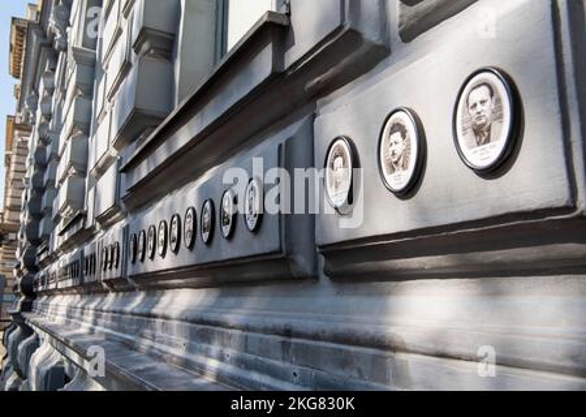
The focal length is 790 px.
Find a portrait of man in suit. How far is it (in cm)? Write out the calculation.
Pixel: (339, 172)
Opposite edges: (337, 207), (340, 138)
Span in pixels = sqrt((340 - 337)**2 + (207 - 138)**2) = 69 px
Actual span ~ 20.1 cm
Depth = focal length * actual span / span in pixels = 790 * 20.1 / 69 = 230.1 cm
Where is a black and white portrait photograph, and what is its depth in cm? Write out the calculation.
Pixel: (485, 120)
Opposite edges: (481, 171), (490, 68)
Span in pixels = sqrt((490 - 481)**2 + (171 - 68)**2) = 103 px
Actual span ~ 23.2 cm
Depth = focal length * actual span / span in pixels = 790 * 23.2 / 103 = 177.9 cm
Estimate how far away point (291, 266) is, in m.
2.505
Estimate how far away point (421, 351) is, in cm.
192.8
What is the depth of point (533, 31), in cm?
168.0
